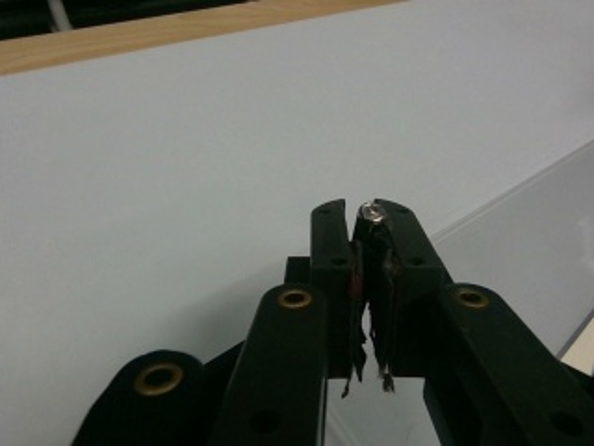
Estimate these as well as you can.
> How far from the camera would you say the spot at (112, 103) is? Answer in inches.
Its depth is about 8.5 inches.
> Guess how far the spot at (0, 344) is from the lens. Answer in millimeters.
Approximately 132 millimeters.
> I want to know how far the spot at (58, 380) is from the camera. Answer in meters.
It's roughly 0.126 meters from the lens.
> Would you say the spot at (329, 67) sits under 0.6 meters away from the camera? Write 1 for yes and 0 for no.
1
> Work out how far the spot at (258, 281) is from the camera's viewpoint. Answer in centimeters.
Somewhere near 15.2 centimeters.
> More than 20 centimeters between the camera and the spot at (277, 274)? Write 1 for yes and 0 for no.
0
